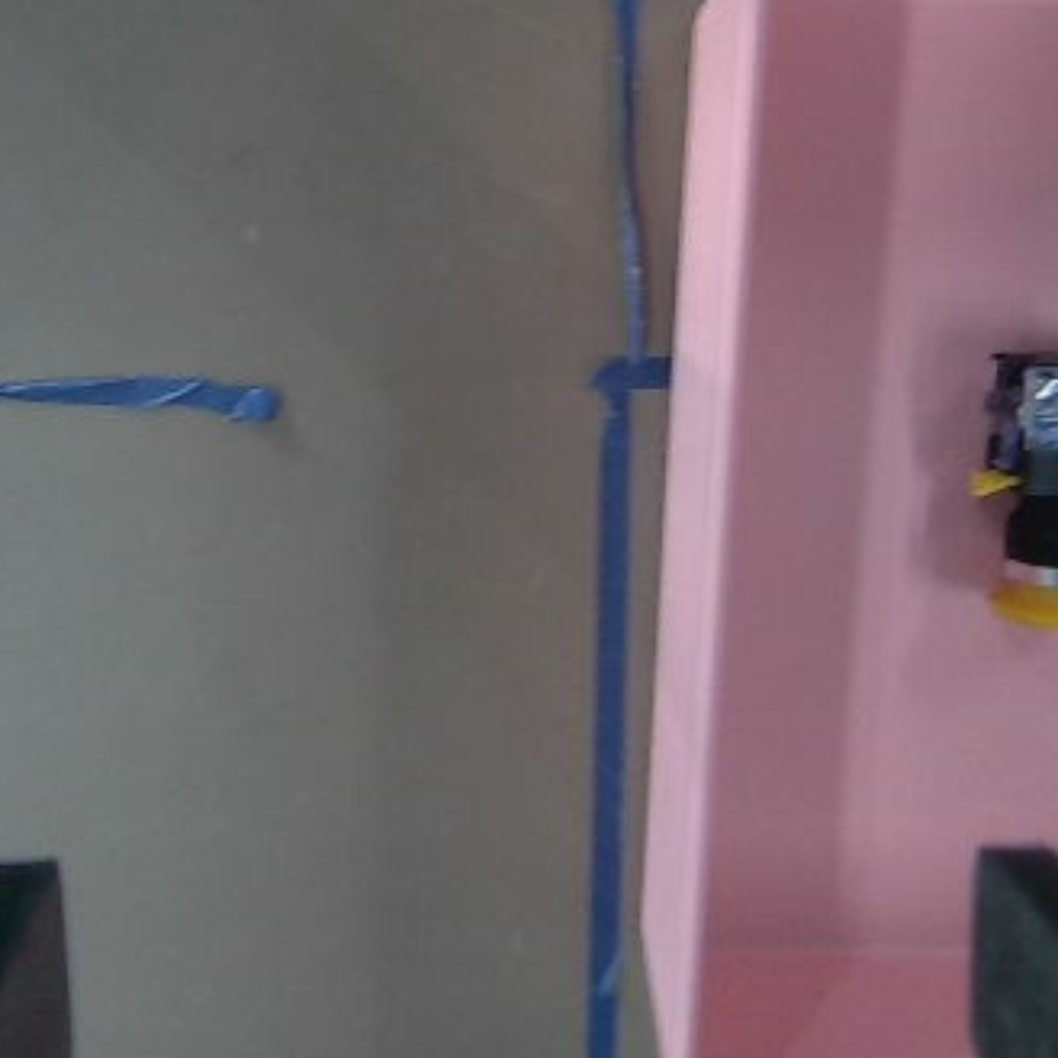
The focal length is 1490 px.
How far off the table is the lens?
~43.9 cm.

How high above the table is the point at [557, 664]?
~0.0 cm.

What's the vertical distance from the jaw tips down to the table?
~29.1 cm.

